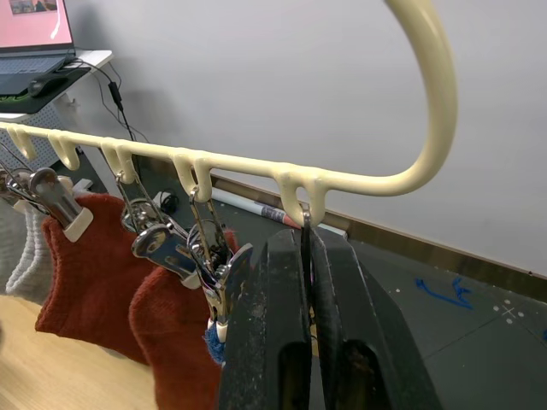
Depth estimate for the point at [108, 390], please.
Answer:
29.9 cm
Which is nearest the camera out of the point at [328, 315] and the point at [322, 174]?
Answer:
the point at [328, 315]
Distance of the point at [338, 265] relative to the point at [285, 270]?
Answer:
1.2 cm
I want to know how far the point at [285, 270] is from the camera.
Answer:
7.4 cm
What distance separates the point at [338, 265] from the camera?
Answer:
7.5 cm
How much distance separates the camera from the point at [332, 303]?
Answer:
6.6 cm
